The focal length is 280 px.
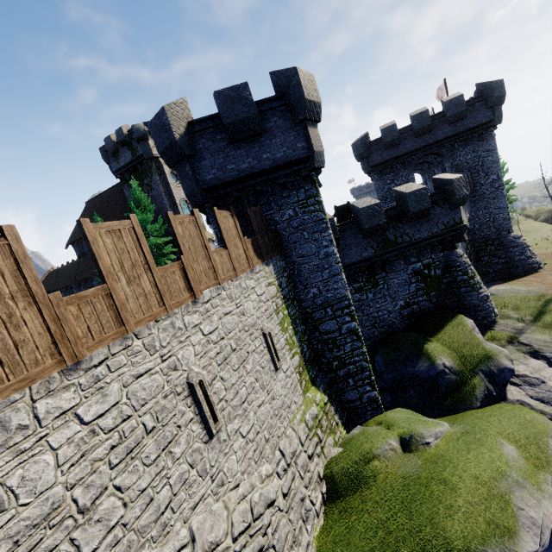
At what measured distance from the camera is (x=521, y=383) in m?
13.5

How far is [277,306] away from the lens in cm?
1065

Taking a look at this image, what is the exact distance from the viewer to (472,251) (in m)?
24.8

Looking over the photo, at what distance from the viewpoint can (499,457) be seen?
8.84 meters

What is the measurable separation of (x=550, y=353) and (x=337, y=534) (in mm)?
14233

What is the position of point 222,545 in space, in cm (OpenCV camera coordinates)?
(-109, 556, 570)

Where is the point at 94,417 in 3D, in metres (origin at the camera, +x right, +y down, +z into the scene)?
(-2.90, 2.25, 4.40)

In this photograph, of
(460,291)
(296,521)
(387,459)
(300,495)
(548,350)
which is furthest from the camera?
(460,291)

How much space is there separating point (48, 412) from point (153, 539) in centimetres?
299

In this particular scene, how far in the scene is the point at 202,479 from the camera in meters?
5.92

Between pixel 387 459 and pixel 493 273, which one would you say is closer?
pixel 387 459

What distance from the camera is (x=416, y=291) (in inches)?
736

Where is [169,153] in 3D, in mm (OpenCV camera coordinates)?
(-4191, -4836, 10859)

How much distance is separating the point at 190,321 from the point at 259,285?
3.60m

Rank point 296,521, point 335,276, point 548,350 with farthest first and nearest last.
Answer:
point 548,350
point 335,276
point 296,521

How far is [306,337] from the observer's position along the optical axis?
1246 cm

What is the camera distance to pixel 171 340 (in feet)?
19.7

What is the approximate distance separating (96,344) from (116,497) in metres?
2.45

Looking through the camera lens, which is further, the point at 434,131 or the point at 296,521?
the point at 434,131

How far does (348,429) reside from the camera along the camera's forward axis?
12945mm

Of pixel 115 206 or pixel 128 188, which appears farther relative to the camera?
pixel 115 206

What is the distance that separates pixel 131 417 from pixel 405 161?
28603mm

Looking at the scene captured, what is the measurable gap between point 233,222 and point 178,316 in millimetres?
4032
